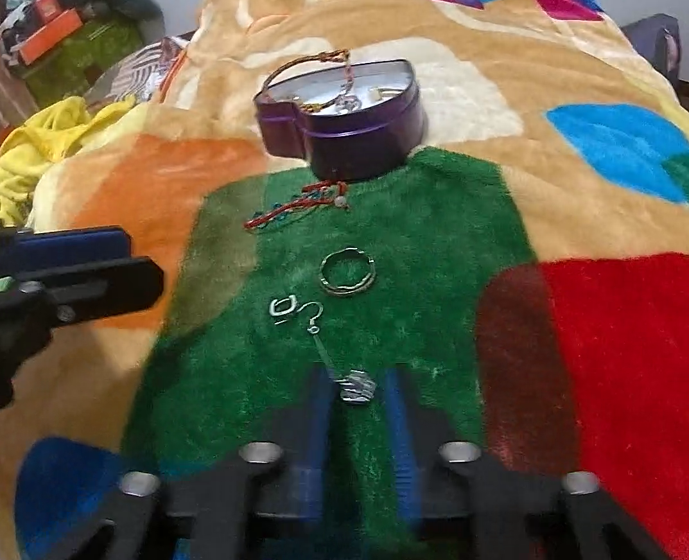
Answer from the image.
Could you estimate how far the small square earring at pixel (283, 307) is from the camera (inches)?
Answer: 5.8 in
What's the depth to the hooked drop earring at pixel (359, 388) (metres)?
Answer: 0.120 m
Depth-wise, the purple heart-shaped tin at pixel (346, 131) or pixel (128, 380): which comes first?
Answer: pixel (128, 380)
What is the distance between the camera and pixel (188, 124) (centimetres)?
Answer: 23.9 cm
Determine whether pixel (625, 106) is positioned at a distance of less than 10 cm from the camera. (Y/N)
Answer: N
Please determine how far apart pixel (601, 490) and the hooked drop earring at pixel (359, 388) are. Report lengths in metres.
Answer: 0.078 m
